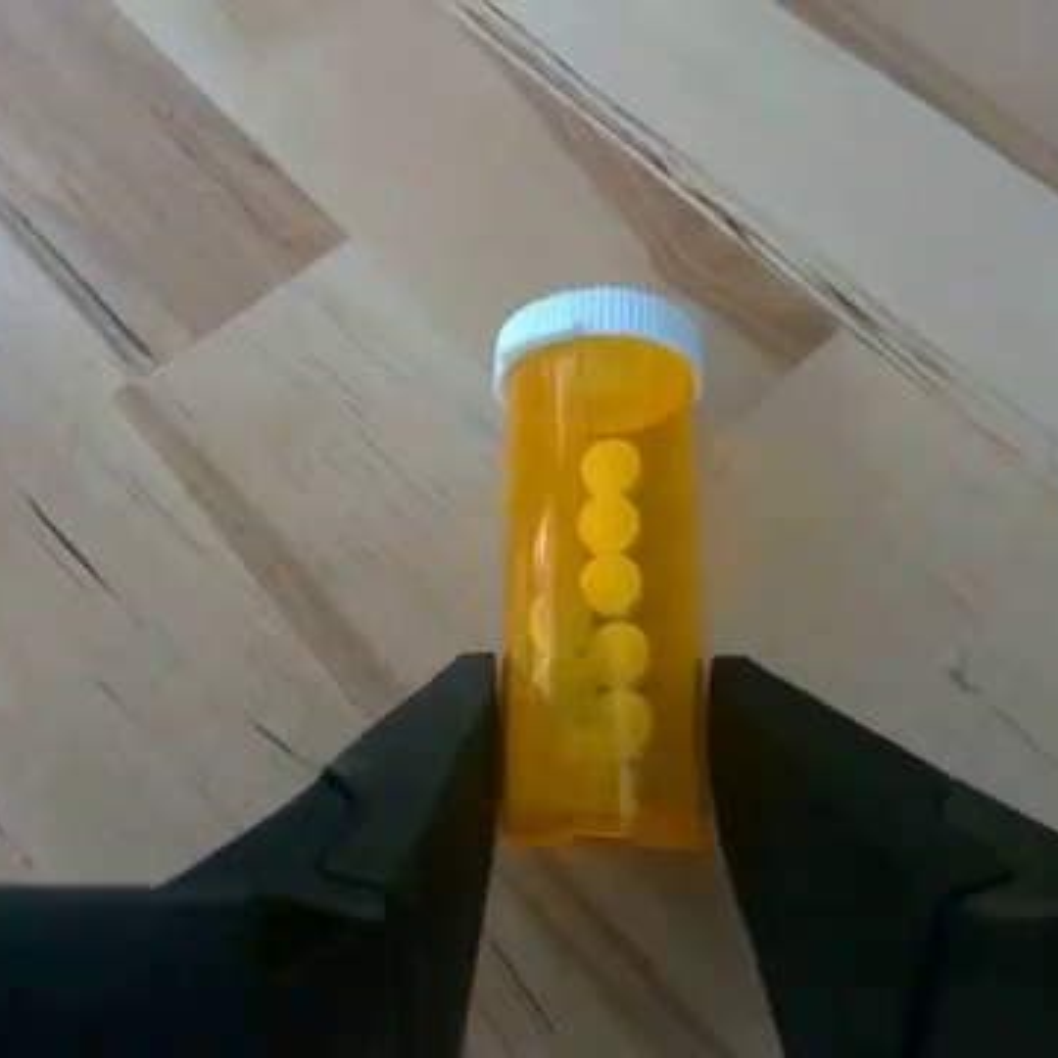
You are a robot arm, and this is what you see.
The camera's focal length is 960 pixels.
width (the orange medicine bottle): 2.0 centimetres.
the orange medicine bottle actual length: 5.9 centimetres.
depth of the orange medicine bottle: 10.8 centimetres.
